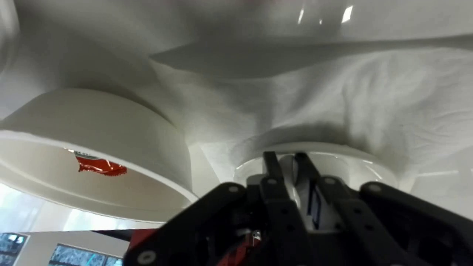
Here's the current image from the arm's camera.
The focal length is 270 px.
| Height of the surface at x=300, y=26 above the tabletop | 0.0cm |
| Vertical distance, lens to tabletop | 9.6cm |
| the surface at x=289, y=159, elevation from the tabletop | 1.7cm |
